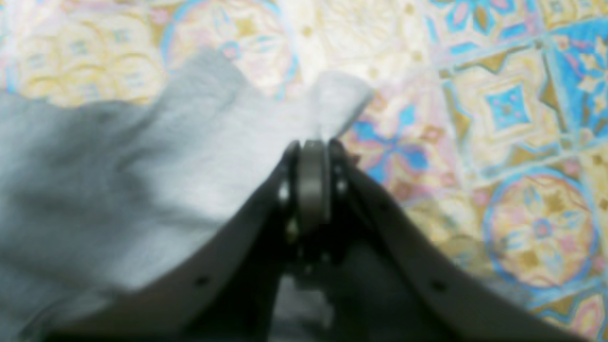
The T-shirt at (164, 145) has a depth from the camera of 189 mm.
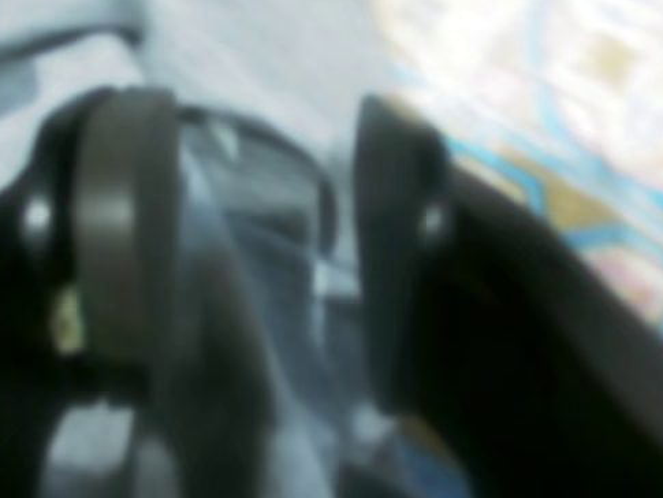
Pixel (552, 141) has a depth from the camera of 197 mm.
